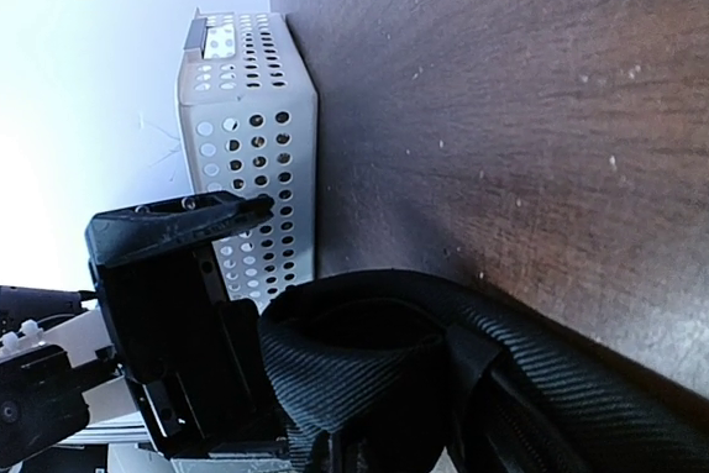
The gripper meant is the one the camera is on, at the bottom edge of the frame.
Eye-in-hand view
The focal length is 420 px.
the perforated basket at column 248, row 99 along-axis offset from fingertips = 17.5 cm
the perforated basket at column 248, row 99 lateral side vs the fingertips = left
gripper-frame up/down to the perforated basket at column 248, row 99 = up: 6.2 cm
